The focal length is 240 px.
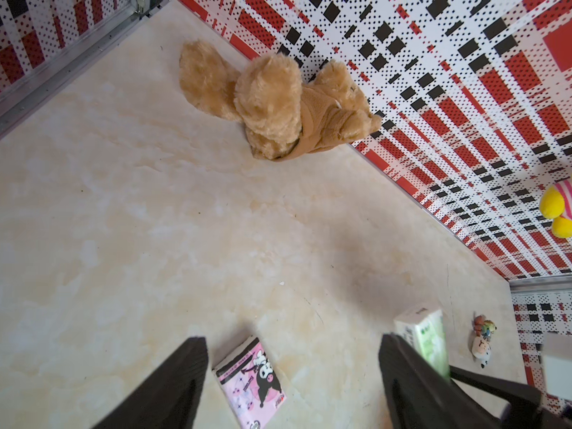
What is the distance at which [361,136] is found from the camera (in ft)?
1.07

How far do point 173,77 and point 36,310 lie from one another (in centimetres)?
29.7

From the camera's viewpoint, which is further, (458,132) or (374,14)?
(458,132)

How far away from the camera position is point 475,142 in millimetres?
483

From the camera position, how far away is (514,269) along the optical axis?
2.498 feet

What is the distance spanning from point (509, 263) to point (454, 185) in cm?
40.0

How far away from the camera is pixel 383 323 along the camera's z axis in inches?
16.48

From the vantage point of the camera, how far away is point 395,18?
1.178 feet

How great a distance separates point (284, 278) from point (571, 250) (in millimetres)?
833

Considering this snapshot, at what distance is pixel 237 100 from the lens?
9.24 inches

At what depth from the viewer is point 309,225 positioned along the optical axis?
398 mm

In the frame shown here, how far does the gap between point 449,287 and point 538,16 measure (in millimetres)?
495

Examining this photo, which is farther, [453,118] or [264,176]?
[453,118]

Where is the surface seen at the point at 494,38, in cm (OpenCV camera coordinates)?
(30.5, -24.1, 34.1)

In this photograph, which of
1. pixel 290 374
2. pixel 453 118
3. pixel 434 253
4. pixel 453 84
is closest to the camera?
pixel 290 374

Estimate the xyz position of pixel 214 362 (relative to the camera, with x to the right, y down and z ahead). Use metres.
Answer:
(-0.078, 0.153, 0.269)

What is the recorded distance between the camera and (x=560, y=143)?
1.416 ft

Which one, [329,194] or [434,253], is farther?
[434,253]

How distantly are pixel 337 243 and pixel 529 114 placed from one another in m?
0.40

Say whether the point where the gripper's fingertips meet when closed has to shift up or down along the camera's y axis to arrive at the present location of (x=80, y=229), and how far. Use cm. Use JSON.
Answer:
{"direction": "up", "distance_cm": 3.6}

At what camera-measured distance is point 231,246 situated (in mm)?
318

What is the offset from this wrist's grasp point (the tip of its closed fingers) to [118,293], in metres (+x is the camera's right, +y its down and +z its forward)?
(-0.168, 0.024, 0.147)

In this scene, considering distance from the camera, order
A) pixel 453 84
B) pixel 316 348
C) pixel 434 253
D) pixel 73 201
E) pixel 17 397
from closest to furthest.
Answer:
pixel 17 397 → pixel 73 201 → pixel 316 348 → pixel 453 84 → pixel 434 253

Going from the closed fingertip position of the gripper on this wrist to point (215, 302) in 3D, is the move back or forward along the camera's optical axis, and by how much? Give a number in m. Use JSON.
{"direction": "forward", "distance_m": 0.191}

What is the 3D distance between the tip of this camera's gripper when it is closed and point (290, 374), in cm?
25.4

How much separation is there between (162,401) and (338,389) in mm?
338

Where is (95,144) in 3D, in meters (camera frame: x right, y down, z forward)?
(-0.210, -0.072, 0.271)
